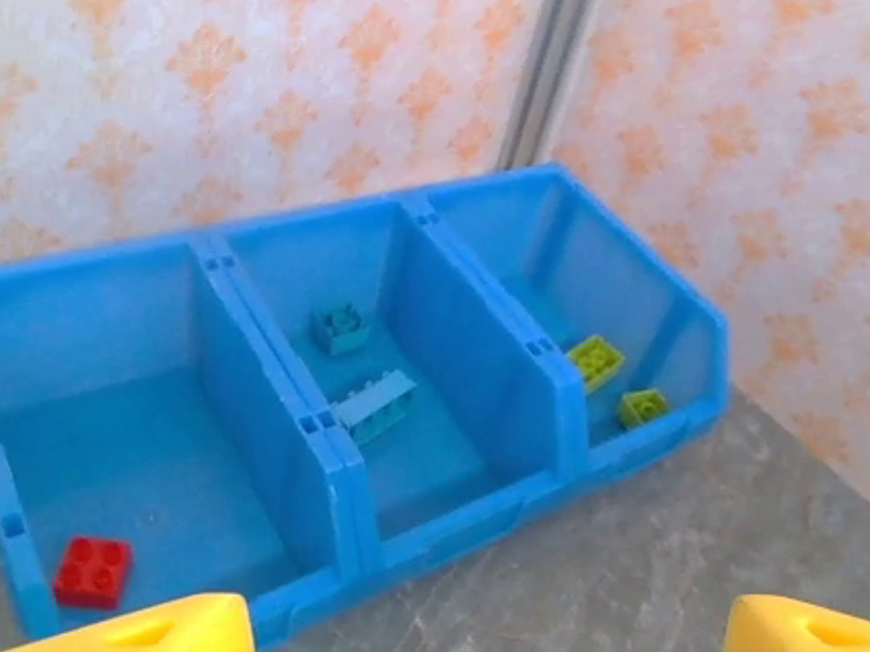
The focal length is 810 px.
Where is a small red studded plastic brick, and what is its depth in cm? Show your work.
Location: (91, 572)
Endpoints: (58, 568), (125, 578)
Size in the image = sqrt((125 - 58)**2 + (578 - 568)**2) = 68 px
Physical size ~ 3.5 cm
Depth = focal length * physical size / size in the image = 810 * 3.5 / 68 = 41.7 cm
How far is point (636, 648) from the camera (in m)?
0.500
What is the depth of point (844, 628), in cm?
8.1
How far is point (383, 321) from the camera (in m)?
0.644
